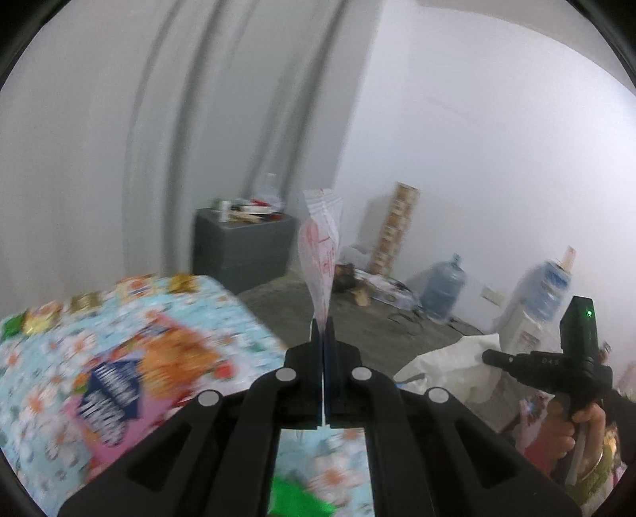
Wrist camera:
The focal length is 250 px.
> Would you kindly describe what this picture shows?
A black gripper holds up a slim, clear packet with reddish markings in a room with a flower-patterned table covering, snack packets, large water bottles and a person's hand holding a black device.
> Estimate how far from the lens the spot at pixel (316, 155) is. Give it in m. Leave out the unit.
1.49
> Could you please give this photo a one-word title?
Gripping
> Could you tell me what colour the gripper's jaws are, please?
The gripper's jaws are black.
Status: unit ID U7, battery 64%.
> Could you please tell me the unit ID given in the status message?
It is U7.
